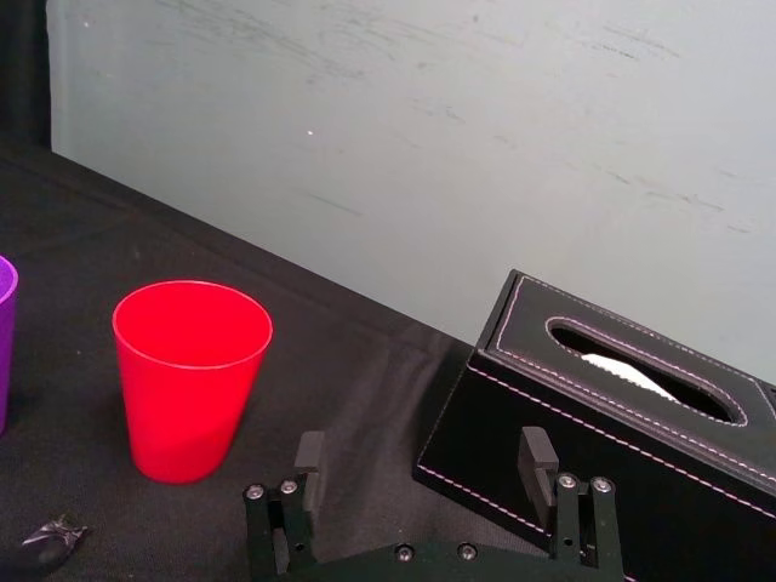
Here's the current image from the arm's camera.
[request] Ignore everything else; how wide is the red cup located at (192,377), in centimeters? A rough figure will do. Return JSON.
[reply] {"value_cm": 6}
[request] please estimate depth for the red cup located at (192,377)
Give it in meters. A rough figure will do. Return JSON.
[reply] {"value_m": 0.18}
